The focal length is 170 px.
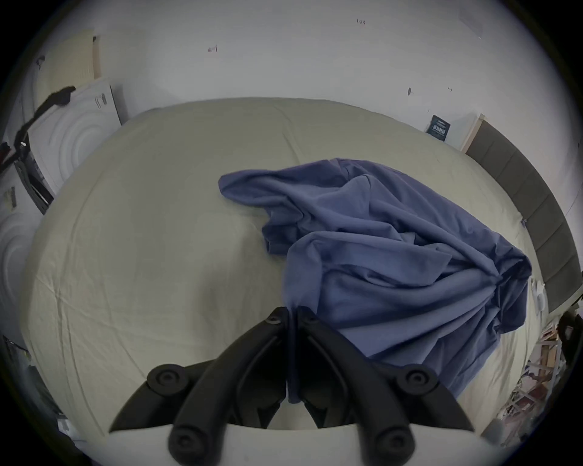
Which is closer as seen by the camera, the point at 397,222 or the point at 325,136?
the point at 397,222

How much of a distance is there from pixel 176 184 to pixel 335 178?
0.195 m

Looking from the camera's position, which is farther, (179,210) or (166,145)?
(166,145)

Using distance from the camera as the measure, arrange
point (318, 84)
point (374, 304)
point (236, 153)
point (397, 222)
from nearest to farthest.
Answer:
1. point (374, 304)
2. point (397, 222)
3. point (236, 153)
4. point (318, 84)

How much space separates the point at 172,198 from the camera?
16.3cm

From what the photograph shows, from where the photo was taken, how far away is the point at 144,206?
0.153 metres

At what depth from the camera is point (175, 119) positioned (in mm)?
295

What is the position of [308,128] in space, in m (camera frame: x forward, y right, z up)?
(0.292, 0.033, 0.202)

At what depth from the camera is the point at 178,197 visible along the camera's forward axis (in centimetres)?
16.5

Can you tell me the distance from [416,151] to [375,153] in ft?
0.674

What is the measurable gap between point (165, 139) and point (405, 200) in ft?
1.362

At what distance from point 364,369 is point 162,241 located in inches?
7.18

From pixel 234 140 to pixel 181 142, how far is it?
0.322 feet

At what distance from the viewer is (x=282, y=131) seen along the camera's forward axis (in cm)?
27.0

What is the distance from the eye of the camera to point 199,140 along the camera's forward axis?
9.20 inches

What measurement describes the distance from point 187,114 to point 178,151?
0.211 meters

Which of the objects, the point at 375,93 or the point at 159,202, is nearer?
the point at 159,202

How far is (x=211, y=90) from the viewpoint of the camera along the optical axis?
464mm

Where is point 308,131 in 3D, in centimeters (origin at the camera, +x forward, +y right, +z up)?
(28.4, 3.1, 19.0)

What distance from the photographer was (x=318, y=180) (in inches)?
7.72

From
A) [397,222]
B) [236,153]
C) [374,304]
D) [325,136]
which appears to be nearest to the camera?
[374,304]

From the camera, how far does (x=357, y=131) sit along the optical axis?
33.3 cm

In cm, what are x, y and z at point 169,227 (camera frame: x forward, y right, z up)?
(14.5, -12.2, 0.6)
